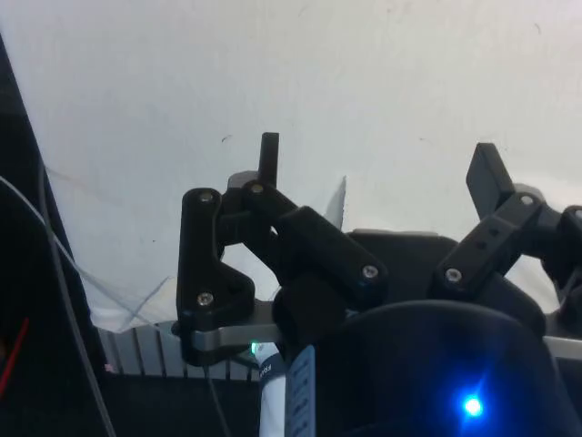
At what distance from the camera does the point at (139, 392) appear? 1041 mm
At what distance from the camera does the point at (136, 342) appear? 964 mm
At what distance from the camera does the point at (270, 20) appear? 545 mm
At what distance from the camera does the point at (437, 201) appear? 700 mm
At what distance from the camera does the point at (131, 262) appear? 811 mm
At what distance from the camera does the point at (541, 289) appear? 793 mm
